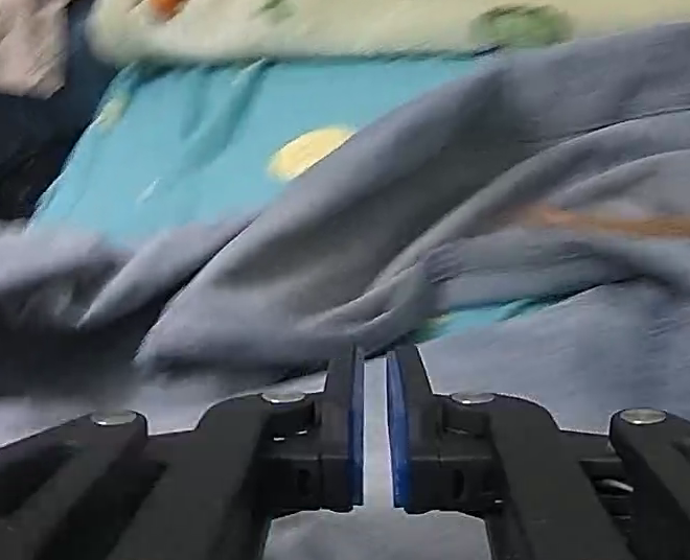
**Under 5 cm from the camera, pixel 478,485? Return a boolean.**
false

